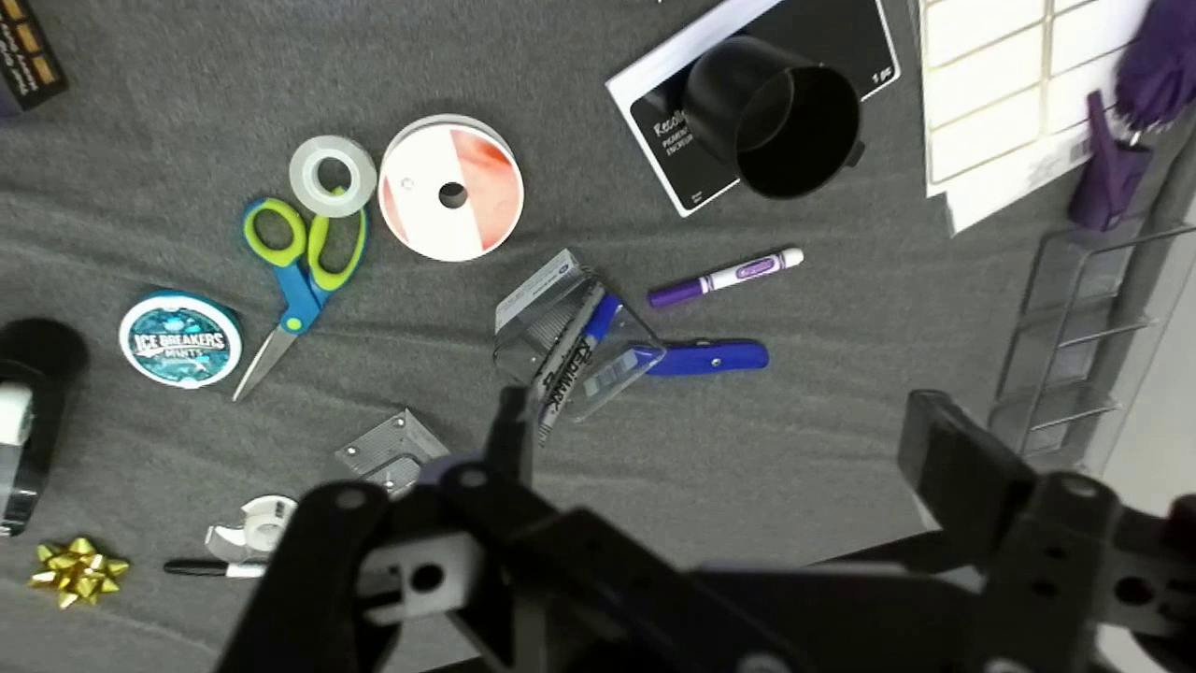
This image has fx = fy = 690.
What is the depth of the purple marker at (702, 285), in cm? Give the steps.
Physical size ≈ 14.3 cm
Endpoints: (648, 302), (803, 254)
Size in the image = sqrt((803 - 648)^2 + (302 - 254)^2) = 162 px
Distance = focal length * physical size / size in the image = 690 * 14.3 / 162 = 60.9 cm
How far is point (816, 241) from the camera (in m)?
0.604
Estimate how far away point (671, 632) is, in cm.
7.4
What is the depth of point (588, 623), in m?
0.084
